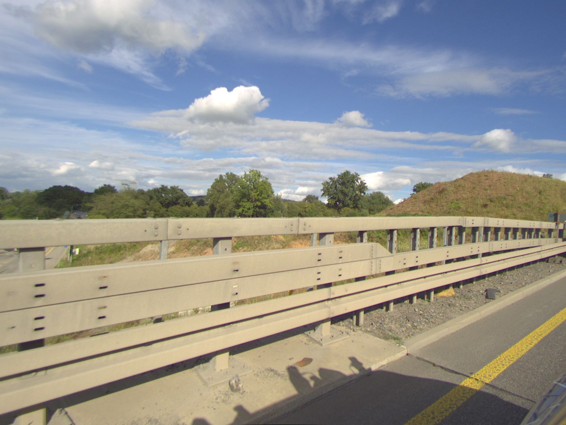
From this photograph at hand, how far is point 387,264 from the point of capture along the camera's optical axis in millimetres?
23699

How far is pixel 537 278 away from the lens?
24.7 ft

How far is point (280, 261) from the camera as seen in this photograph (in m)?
43.8

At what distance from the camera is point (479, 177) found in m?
76.8

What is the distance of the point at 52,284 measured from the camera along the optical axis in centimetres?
3965

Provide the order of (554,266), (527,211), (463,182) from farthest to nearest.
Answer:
1. (463,182)
2. (527,211)
3. (554,266)

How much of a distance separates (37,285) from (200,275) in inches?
664

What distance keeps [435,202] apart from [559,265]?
71961 millimetres

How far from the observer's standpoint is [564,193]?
77994 mm

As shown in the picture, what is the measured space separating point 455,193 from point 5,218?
8316cm

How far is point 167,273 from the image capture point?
141ft

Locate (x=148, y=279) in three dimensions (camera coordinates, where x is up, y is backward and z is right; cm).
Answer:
(-749, -4056, -1550)

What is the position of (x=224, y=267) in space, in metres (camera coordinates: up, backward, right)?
(-6.71, -44.91, -7.49)

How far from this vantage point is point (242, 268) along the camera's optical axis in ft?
145

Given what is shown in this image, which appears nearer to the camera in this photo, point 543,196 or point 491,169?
point 543,196

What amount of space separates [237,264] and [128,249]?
21568 mm

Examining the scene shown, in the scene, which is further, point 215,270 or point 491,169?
point 491,169

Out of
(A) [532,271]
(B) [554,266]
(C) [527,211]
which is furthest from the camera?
(C) [527,211]

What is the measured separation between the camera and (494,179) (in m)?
74.8

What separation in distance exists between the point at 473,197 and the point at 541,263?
227 feet

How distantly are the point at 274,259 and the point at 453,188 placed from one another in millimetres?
52141

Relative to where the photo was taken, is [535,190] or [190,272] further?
[535,190]

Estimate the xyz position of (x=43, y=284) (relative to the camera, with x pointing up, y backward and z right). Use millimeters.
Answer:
(-7808, -39374, -26875)
